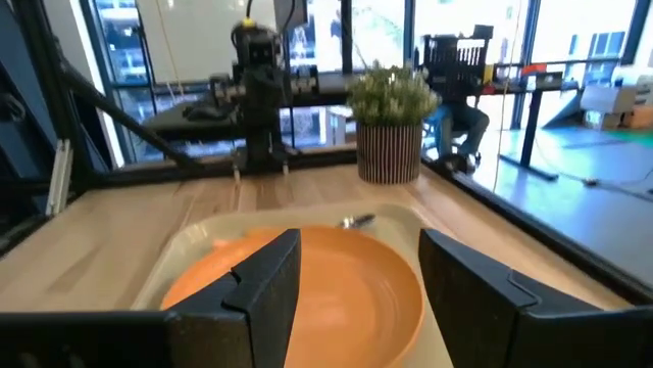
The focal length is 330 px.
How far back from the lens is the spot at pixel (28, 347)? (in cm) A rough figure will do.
Estimated at 4 cm.

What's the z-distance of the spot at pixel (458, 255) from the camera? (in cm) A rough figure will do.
Around 8 cm.

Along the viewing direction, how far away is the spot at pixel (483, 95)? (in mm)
2588 mm or so.

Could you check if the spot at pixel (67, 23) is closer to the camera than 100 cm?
no

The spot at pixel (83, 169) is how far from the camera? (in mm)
It's about 662 mm away.

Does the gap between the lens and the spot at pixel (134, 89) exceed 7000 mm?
no

